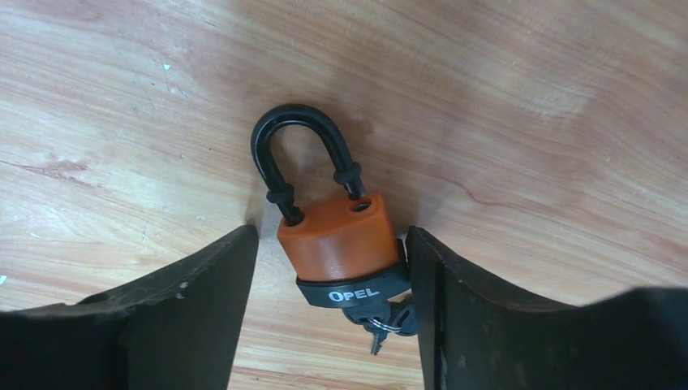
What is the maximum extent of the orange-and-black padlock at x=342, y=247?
about 8.1 centimeters

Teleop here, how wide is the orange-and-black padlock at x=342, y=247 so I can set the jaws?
about 3.6 centimeters

